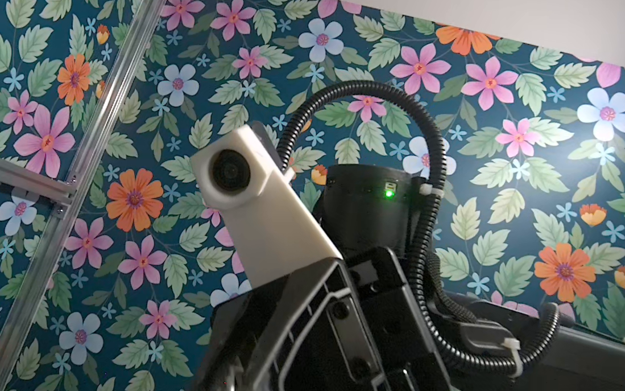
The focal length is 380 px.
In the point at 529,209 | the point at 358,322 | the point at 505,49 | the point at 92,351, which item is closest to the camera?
the point at 358,322

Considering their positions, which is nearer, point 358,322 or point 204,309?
point 358,322

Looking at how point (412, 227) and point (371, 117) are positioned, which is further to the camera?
point (371, 117)

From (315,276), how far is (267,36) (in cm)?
70.5

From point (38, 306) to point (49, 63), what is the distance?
426 mm

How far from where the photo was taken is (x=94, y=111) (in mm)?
694

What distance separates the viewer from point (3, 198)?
20.82 inches

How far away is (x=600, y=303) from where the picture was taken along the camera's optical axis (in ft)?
2.367

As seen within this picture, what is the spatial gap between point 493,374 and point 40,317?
744 mm

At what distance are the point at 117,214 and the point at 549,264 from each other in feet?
2.510

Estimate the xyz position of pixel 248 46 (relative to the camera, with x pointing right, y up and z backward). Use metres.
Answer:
(-0.137, 0.286, -0.774)

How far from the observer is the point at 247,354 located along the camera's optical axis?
0.153 metres

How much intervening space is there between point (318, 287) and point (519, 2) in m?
0.864

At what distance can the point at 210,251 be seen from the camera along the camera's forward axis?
0.692 metres

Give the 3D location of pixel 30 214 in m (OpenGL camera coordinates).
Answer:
(-0.503, -0.032, -0.600)

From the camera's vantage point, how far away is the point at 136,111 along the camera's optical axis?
0.737m

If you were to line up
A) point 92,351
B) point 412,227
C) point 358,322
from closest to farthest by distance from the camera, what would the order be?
point 358,322 < point 412,227 < point 92,351

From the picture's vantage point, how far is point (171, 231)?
0.694m

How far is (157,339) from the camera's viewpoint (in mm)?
658

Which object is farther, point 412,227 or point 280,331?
point 412,227

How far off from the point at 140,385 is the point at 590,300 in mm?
763

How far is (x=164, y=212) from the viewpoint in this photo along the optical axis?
2.297 feet

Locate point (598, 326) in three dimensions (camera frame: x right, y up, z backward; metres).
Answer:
(0.437, -0.194, -0.714)
